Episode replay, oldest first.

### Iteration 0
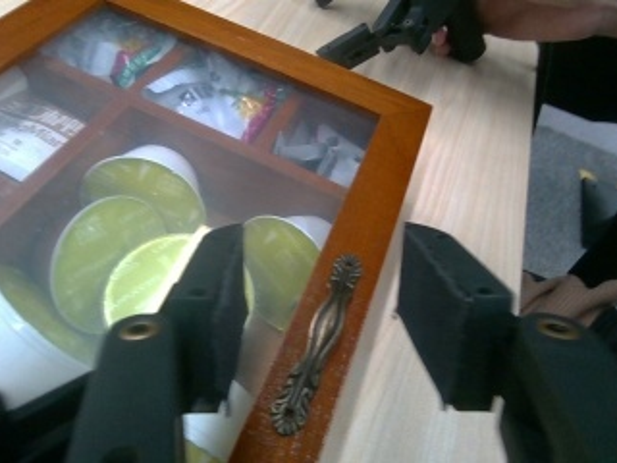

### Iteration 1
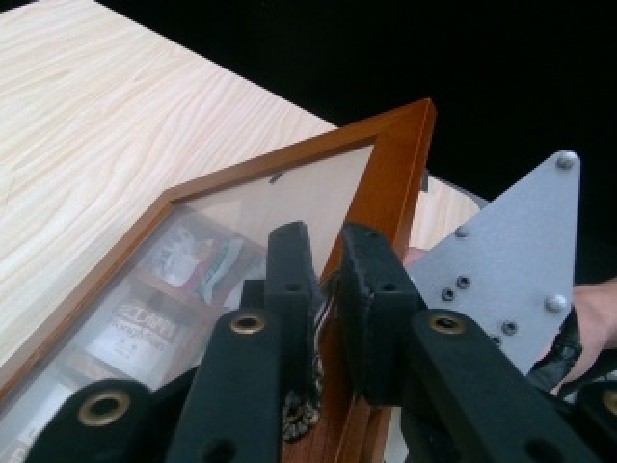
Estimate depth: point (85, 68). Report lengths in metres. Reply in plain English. Somewhere near 0.435 m.
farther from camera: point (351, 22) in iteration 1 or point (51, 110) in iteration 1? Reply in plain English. I'd go with point (351, 22) in iteration 1.
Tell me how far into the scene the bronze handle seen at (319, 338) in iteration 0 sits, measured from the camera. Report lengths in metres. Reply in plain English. It's about 0.133 m away.
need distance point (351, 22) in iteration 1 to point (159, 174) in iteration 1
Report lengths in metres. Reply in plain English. I'd say 0.397 m.
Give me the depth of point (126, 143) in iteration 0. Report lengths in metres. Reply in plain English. 0.174 m, roughly.
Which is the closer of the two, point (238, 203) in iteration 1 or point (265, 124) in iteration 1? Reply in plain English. Point (238, 203) in iteration 1 sits closer.
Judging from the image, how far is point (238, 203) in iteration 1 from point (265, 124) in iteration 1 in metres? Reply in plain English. Roughly 0.265 m.
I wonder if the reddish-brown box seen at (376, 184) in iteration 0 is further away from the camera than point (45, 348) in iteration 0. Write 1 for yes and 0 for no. 1
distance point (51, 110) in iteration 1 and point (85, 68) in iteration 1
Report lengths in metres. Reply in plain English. Looks like 0.083 m.
